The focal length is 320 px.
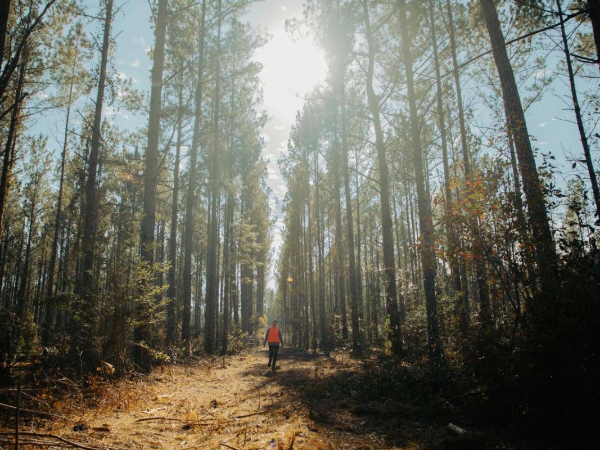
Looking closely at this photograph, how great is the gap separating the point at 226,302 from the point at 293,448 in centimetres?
1607

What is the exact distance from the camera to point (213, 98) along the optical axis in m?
15.8

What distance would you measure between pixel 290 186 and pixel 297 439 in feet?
65.4

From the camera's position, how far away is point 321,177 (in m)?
20.6

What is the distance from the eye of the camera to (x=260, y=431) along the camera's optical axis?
378 cm

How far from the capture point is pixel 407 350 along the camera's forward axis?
348 inches

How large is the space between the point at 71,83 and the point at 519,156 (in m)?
15.9

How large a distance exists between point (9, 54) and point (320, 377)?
15.6m

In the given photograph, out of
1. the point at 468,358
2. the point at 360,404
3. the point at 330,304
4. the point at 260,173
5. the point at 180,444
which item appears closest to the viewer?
the point at 180,444

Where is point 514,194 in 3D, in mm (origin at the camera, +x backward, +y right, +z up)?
(-4459, 2895, 416)

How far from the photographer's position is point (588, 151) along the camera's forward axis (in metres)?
11.9

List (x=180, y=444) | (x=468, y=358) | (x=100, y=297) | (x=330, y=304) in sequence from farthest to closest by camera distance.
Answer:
(x=330, y=304) > (x=100, y=297) > (x=468, y=358) > (x=180, y=444)

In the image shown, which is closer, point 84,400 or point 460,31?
point 84,400

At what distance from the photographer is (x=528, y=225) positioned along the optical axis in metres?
4.37

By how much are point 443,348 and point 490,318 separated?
274cm

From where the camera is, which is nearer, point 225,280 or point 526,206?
point 526,206

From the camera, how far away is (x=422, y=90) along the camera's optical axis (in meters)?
13.5

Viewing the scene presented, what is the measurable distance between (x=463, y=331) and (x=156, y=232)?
96.8 ft

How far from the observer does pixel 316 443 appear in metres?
3.44

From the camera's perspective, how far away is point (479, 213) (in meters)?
4.56

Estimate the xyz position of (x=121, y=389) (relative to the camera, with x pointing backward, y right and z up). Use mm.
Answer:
(-5405, -3018, -2779)

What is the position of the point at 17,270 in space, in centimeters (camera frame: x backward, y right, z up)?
(-2637, -2349, -381)

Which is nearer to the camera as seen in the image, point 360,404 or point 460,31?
point 360,404
